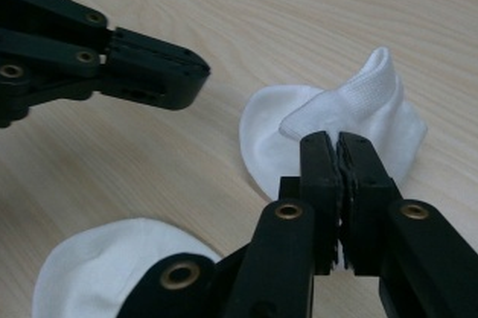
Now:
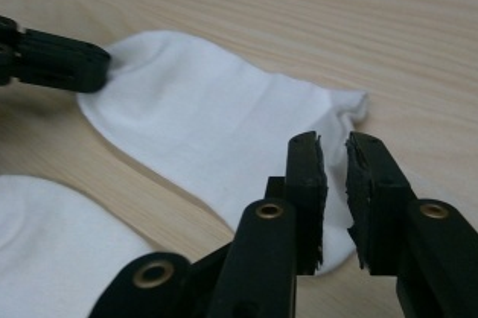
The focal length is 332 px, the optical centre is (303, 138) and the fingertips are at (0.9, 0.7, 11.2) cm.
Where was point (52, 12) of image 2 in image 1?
[166, 35]
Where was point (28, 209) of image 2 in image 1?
[160, 257]
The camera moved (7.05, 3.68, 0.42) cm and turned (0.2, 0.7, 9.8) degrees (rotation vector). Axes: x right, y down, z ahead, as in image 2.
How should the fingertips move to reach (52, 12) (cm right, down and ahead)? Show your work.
Match in image 1: (166, 35)
Lens distortion: small
Corrected for the turn = (166, 35) rotated by (-0.2, -0.7, -9.8) degrees = (146, 61)
Disparity in x = 146 - 52 = 94 px
Pixels from centre = 146 - 303 = -157 px
Depth = (focal length * move right - pixels from centre * move ahead) / disparity = (332 * 7.05 - (-157) * 0.42) / 94 = (2340.6 - (-65.94)) / 94 = 2406.54 / 94 = 25.6 cm
Right of the camera ≈ -19.6 cm
Down from the camera ≈ -9.8 cm
From the fingertips = (right, down, depth) - fingertips = (-19.6, -9.8, 25.6) - (0.9, 0.7, 11.2) = (-20.5, -10.5, 14.4) cm
If I closed now, would that point be between the fingertips? no
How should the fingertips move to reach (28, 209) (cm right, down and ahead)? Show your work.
Match in image 1: (160, 257)
Lens distortion: small
Corrected for the turn = (160, 257) rotated by (-0.2, -0.7, -9.8) degrees = (178, 282)
Disparity in x = 178 - 28 = 150 px
Pixels from centre = 178 - 303 = -125 px
Depth = (focal length * move right - pixels from centre * move ahead) / disparity = (332 * 7.05 - (-125) * 0.42) / 150 = (2340.6 - (-52.5)) / 150 = 2393.1 / 150 = 16.0 cm
Right of the camera ≈ -13.5 cm
Down from the camera ≈ 3.4 cm
From the fingertips = (right, down, depth) - fingertips = (-13.5, 3.4, 16.0) - (0.9, 0.7, 11.2) = (-14.4, 2.7, 4.8) cm
If I closed now, would that point be between the fingertips? no
